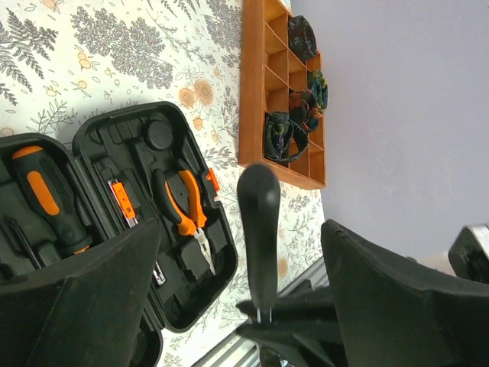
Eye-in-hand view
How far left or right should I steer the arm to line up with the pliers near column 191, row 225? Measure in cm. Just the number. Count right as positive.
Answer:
-6.5
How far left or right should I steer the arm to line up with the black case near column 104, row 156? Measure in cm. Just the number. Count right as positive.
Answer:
-14.2
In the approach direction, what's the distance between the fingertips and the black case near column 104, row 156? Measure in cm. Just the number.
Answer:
13.7
